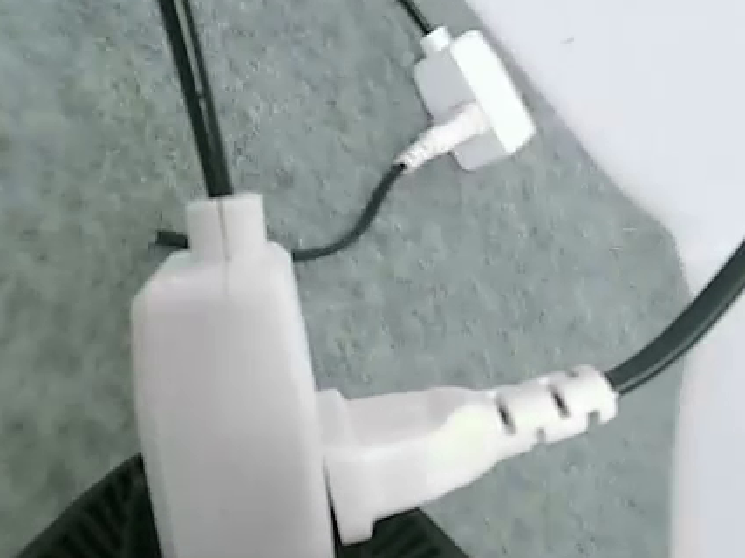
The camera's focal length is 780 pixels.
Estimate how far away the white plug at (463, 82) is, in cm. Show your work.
Physical span: about 6.1 cm
Opposite edges: (434, 32), (505, 156)
Apparent span = sqrt((505 - 434)^2 + (156 - 32)^2) = 143 px
Distance from the camera = focal length * physical span / apparent span = 780 * 6.1 / 143 = 33.3 cm
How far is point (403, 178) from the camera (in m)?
0.322
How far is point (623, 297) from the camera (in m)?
0.456
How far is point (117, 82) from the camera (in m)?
0.229
